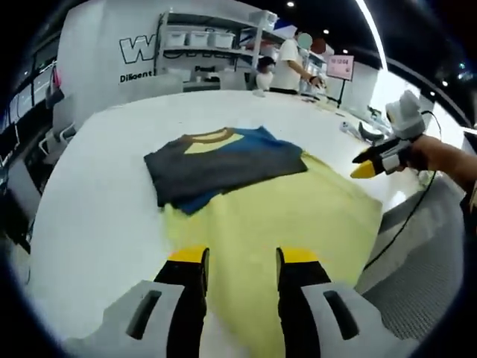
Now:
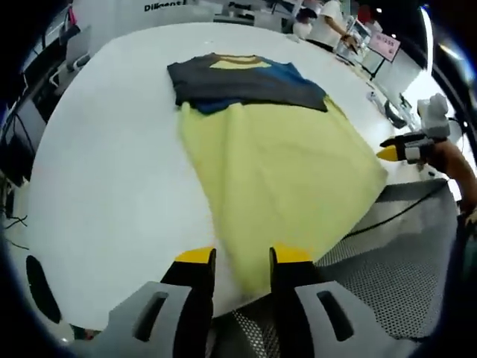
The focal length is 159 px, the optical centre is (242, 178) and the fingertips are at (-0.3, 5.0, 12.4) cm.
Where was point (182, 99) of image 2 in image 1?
[164, 200]
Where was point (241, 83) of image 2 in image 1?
[218, 168]
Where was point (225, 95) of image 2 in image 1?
[204, 188]
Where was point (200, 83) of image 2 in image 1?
[178, 177]
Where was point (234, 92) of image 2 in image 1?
[212, 182]
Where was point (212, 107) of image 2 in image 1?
[195, 205]
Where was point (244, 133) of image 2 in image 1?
[230, 227]
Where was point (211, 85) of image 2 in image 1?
[189, 177]
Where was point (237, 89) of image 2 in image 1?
[215, 177]
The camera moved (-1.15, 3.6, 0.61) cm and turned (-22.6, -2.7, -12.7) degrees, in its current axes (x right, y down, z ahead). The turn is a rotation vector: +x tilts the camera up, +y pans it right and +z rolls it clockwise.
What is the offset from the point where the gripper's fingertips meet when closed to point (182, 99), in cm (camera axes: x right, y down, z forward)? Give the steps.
In image 1: (164, 200)
Lens distortion: too large to triangulate
Depth by eye ≈ 18.4 cm
Right of the camera ≈ -8.0 cm
Down from the camera ≈ -10.7 cm
From the fingertips = (right, down, depth) − fingertips = (-8.0, -10.7, 18.4) − (-0.3, 5.0, 12.4) = (-7.7, -15.7, 6.0) cm
Would the fingertips close on that exact spot? no
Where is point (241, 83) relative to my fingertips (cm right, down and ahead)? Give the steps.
In image 1: (218, 168)
Lens distortion: too large to triangulate
Depth by eye ≈ 23.7 cm
Right of the camera ≈ -0.1 cm
Down from the camera ≈ -16.2 cm
From the fingertips = (right, down, depth) − fingertips = (-0.1, -16.2, 23.7) − (-0.3, 5.0, 12.4) = (0.2, -21.2, 11.3) cm
Would the fingertips close on that exact spot? no
